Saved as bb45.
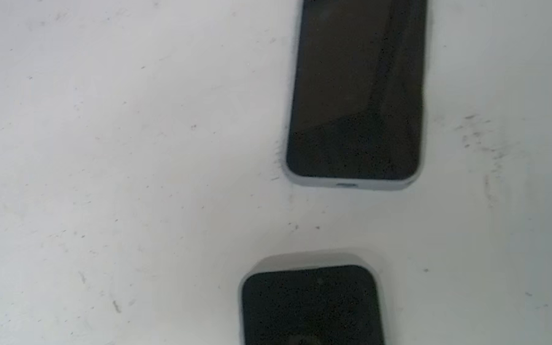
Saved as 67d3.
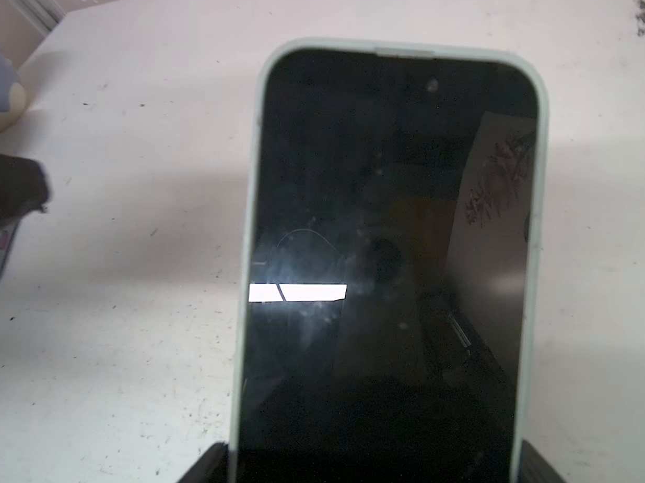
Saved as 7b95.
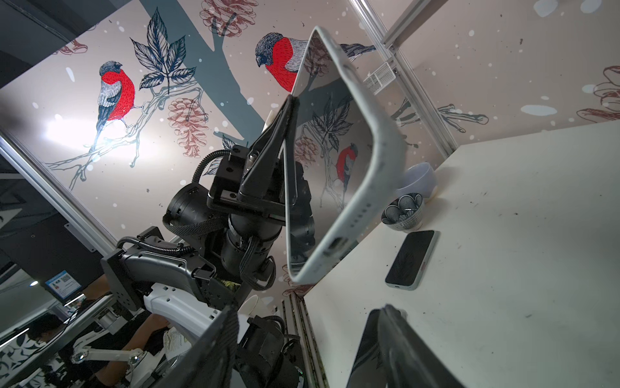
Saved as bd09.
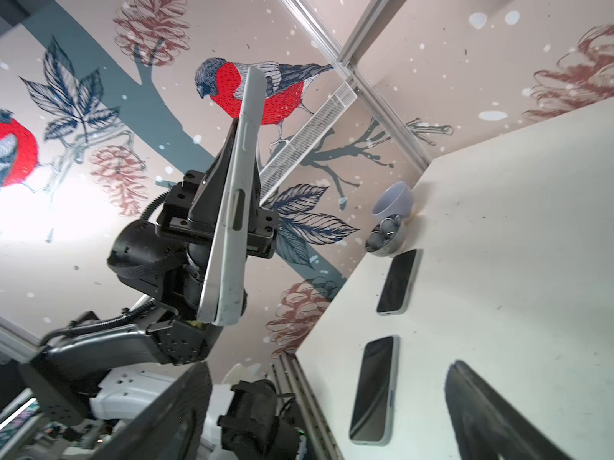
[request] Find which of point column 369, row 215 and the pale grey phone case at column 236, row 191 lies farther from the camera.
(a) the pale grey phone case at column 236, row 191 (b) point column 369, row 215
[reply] (b)
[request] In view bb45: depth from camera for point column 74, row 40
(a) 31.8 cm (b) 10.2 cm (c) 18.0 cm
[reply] (a)
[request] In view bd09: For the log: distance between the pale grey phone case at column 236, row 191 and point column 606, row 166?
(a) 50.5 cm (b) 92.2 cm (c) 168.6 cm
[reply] (a)
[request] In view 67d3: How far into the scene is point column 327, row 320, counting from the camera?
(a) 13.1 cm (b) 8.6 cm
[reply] (b)
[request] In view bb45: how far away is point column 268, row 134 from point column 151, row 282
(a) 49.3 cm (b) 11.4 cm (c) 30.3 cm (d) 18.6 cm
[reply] (b)
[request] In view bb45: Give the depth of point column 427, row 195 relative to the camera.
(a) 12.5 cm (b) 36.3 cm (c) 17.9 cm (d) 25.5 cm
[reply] (d)
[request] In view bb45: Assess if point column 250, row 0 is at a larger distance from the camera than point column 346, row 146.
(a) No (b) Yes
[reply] (b)
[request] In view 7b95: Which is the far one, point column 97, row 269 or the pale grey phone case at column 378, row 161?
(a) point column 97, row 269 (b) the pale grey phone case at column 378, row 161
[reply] (a)
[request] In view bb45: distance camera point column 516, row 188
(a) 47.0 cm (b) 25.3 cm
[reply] (b)
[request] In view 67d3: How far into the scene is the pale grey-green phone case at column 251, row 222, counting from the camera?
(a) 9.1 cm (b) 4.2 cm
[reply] (a)
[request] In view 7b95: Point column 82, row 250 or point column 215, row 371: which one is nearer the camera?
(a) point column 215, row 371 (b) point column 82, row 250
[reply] (a)
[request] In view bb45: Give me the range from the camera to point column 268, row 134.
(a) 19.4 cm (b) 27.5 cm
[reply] (b)
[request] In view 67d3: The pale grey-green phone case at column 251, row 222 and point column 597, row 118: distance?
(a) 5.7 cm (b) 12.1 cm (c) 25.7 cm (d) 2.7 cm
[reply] (c)
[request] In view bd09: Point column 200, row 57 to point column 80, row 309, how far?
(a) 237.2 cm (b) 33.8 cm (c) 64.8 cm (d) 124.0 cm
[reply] (c)
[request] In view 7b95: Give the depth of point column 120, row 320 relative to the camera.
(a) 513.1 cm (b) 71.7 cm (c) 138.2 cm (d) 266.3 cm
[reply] (b)
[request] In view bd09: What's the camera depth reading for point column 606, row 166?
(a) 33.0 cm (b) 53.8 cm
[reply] (a)
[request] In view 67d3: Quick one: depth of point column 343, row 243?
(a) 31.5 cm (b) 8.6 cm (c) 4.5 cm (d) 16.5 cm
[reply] (b)
